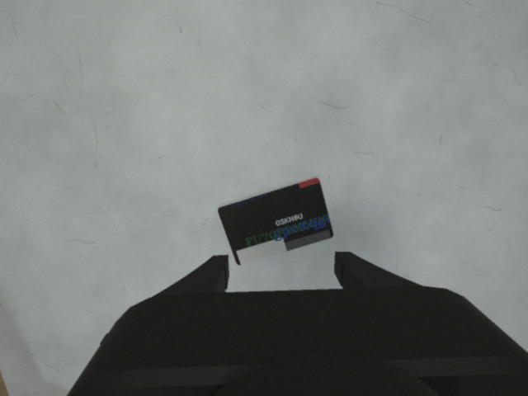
- claw alignment to point x=89, y=25: left: 13 cm, then up: 14 cm
- claw alignment to point x=513, y=291: right: 22 cm, then down: 8 cm
- claw alignment to point x=37, y=133: left: 17 cm, then up: 6 cm
- point x=513, y=291 along-axis offset from the fingertips: 9 cm
